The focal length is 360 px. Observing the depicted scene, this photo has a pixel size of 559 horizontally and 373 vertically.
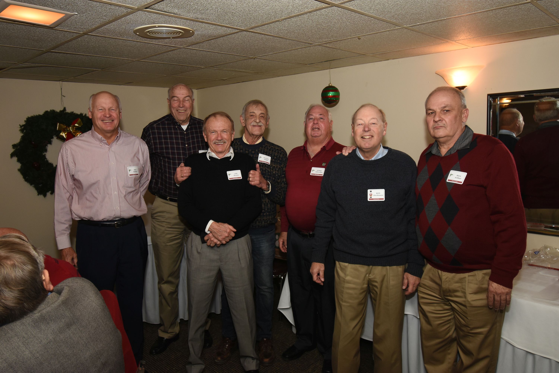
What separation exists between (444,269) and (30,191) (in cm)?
500

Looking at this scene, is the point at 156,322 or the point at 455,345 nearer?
the point at 455,345

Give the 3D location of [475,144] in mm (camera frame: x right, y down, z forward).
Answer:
(1083, -232, 2006)

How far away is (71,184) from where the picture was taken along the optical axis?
8.47 ft

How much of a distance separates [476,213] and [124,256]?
2.29m

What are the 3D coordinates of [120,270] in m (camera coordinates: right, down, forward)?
(-1.15, 0.61, 2.63)

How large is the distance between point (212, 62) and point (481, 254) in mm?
3067

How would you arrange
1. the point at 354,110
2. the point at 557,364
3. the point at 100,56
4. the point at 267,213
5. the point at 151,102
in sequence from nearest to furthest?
the point at 557,364 → the point at 267,213 → the point at 100,56 → the point at 354,110 → the point at 151,102

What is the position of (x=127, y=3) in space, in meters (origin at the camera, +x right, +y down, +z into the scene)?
(-0.83, -1.01, 2.00)

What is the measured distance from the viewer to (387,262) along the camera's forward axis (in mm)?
2158

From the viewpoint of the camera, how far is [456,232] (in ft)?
6.46

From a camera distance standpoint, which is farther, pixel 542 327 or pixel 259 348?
pixel 259 348

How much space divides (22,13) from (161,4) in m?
0.85

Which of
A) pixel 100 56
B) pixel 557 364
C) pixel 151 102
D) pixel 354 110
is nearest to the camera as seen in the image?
pixel 557 364

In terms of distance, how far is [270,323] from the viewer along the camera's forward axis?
115 inches

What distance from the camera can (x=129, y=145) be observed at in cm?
273

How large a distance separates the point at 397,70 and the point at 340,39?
1135 mm

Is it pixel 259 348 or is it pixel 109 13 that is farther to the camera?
pixel 259 348

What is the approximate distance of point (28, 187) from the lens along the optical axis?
186 inches

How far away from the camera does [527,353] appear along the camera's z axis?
6.69 feet

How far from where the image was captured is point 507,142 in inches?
121

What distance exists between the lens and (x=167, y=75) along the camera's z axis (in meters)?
4.55

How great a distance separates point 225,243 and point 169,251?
798 mm
